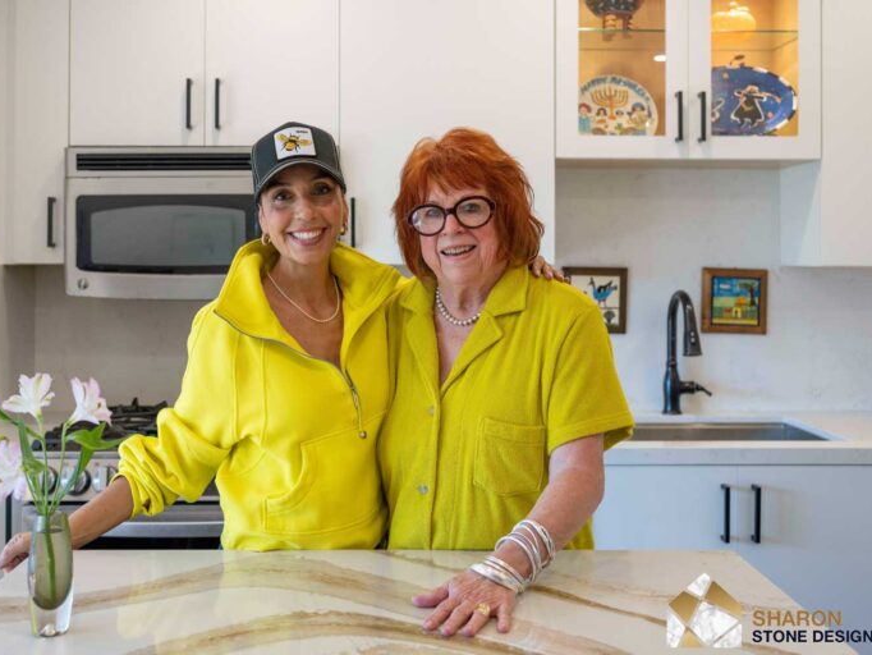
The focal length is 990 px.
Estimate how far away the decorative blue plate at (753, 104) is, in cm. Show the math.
Opposite edges: (710, 101), (796, 100)
True span ≈ 25.6 cm
Span in the image = √((796 - 710)² + (101 - 100)²) = 86 px
Distance from the camera = focal length × true span / span in the image = 990 × 25.6 / 86 = 294.7 cm
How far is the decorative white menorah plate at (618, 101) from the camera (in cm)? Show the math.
Opposite edges: (578, 106), (656, 106)
True span ≈ 23.4 cm
Span in the image = 656 - 578 = 78 px
Distance from the camera = focal length × true span / span in the image = 990 × 23.4 / 78 = 297.0 cm
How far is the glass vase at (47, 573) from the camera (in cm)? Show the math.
Opposite edges: (50, 513), (50, 636)
True span ≈ 14.7 cm
Span in the image = 636 - 513 = 123 px
Distance from the camera = focal length × true span / span in the image = 990 × 14.7 / 123 = 118.3 cm
